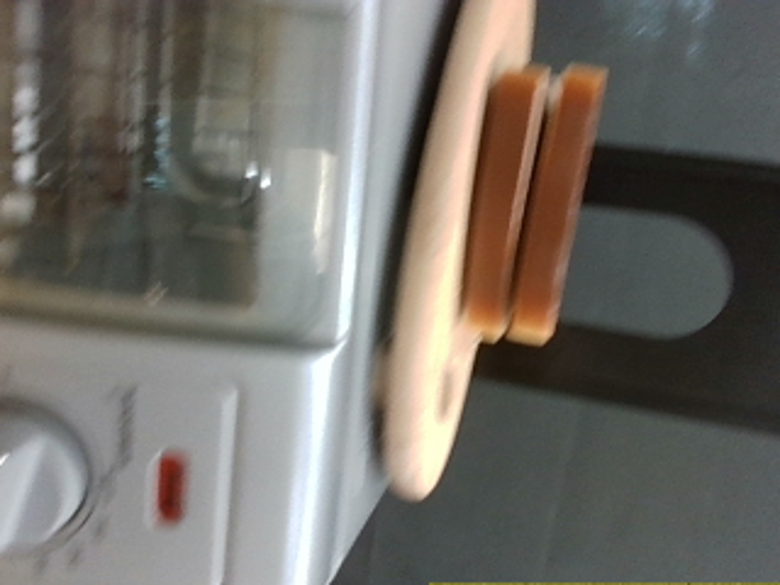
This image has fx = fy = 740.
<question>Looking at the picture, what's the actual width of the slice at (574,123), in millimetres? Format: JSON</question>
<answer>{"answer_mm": 15}</answer>
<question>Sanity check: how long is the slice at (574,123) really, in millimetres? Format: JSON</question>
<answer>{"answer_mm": 83}</answer>
